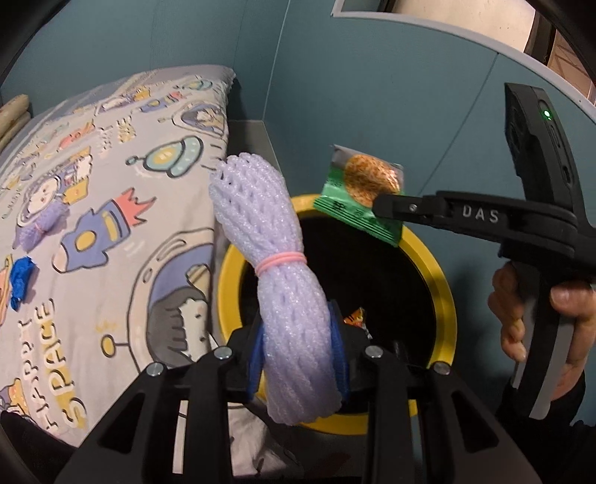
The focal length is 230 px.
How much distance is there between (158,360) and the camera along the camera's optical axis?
18.7 cm

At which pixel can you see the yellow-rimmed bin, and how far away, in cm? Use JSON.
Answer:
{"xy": [445, 298], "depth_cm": 24.2}

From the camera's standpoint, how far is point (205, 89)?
2.134 feet

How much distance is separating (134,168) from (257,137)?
1215mm

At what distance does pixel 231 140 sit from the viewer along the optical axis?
131.8 centimetres

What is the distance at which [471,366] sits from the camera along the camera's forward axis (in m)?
0.268

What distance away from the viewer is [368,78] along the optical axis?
43.3 centimetres

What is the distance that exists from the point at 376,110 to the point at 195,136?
0.426 meters

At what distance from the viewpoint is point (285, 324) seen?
0.282 feet

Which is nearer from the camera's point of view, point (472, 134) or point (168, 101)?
point (472, 134)

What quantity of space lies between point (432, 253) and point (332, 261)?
19.2cm

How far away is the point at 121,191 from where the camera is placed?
30.8 cm

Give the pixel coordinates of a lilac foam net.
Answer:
(275, 283)

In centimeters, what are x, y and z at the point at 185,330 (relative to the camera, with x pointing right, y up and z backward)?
(-12.2, -8.3, -21.6)

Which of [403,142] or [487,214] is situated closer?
[487,214]

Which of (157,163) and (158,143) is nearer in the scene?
(157,163)

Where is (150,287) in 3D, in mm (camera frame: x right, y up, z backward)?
(-177, -40, -231)

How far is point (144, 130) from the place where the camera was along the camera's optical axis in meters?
0.428

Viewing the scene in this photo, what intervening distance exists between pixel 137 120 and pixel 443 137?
2.470 feet
